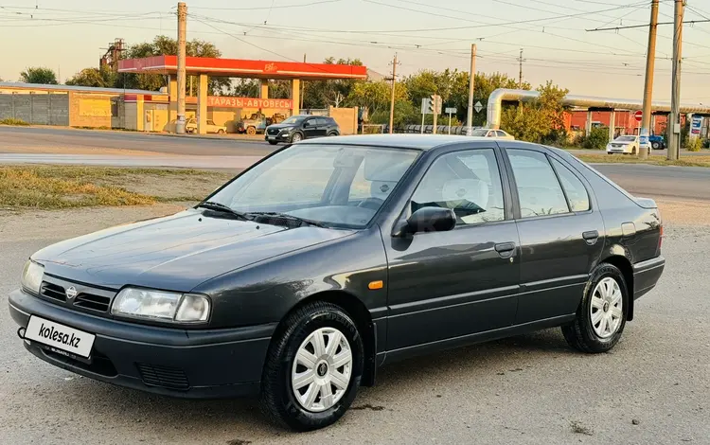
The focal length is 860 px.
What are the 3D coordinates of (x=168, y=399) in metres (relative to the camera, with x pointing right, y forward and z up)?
(-1.03, 4.76, -0.98)

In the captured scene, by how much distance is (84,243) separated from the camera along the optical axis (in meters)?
4.67

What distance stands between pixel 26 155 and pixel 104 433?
2048 cm

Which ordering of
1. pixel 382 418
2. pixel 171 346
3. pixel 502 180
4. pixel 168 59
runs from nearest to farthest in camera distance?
pixel 171 346, pixel 382 418, pixel 502 180, pixel 168 59

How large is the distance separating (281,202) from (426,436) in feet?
5.83

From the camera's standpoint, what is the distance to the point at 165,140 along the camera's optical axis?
40.7 meters

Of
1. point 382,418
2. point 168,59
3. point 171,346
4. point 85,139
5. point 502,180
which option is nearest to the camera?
point 171,346

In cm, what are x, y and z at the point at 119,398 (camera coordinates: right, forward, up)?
(-129, 471, -96)

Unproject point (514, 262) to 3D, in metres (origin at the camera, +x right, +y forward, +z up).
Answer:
(0.99, 5.32, -0.25)

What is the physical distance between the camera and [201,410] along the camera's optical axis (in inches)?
181

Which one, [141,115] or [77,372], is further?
[141,115]

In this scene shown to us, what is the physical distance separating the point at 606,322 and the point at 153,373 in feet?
11.4

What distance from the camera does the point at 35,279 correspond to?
14.8 ft

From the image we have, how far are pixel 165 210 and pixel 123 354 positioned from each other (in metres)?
9.95

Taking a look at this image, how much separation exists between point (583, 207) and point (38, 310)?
3.62m

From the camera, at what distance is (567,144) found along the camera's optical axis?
213 feet

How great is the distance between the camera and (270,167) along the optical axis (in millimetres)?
5875

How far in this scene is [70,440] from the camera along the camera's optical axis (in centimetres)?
405

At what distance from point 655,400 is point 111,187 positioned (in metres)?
12.3

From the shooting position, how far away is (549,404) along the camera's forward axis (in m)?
4.90

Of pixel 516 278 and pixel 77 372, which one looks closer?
pixel 77 372

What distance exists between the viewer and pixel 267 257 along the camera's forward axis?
13.8 feet

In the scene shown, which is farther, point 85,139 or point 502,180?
point 85,139
